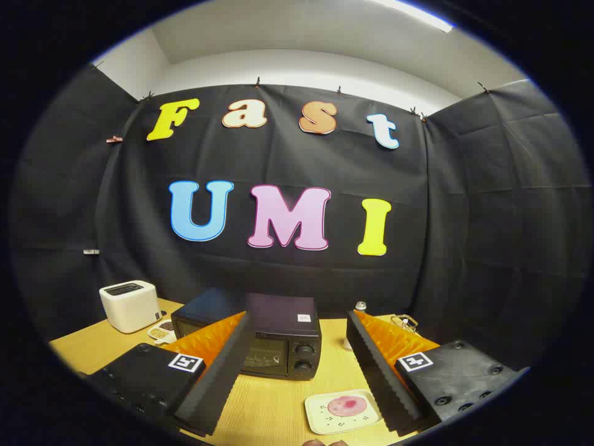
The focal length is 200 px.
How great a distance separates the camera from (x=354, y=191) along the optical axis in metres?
0.931

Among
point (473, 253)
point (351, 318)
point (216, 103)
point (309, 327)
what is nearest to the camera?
point (351, 318)

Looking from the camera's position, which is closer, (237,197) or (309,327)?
(309,327)

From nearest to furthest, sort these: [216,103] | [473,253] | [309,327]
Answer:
[309,327] → [473,253] → [216,103]

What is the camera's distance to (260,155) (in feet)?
2.944

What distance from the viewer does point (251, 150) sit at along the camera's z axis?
2.933ft

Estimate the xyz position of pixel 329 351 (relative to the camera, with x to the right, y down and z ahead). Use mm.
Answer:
(97, 445, 492)

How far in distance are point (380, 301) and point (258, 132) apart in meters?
1.159

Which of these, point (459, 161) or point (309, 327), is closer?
point (309, 327)

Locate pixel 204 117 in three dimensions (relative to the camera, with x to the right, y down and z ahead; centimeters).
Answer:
(-50.4, -66.5, 87.9)

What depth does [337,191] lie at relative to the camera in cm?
92.2

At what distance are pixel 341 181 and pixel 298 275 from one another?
0.541 metres

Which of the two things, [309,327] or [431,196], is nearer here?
[309,327]

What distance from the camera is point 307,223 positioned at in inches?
35.43

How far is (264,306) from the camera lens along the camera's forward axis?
1.505 ft

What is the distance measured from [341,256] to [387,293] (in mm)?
357

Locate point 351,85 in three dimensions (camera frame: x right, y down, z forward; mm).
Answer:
(338, -1019, 972)

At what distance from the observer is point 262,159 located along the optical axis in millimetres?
897

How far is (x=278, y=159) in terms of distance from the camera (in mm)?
903

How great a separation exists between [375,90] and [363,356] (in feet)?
4.941

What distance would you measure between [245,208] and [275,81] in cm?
91.5

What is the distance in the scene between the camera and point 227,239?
861 mm

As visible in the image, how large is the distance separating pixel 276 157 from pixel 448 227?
969 mm
